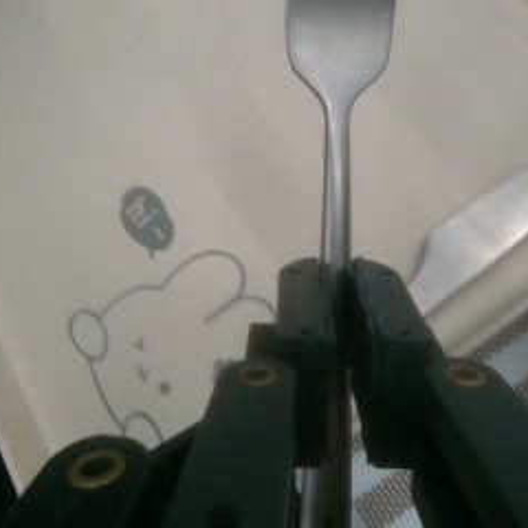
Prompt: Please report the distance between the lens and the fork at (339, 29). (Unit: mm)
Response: About 99 millimeters from the camera.

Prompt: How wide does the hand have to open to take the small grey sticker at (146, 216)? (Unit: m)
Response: Around 0.018 meters, I'd say.

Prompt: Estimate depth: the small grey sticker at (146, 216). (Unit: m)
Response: Somewhere near 0.196 meters.

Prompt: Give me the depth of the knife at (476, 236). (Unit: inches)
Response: Close to 6.7 inches.

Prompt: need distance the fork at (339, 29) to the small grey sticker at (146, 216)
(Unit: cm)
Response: Best guess: 12.3 centimeters.

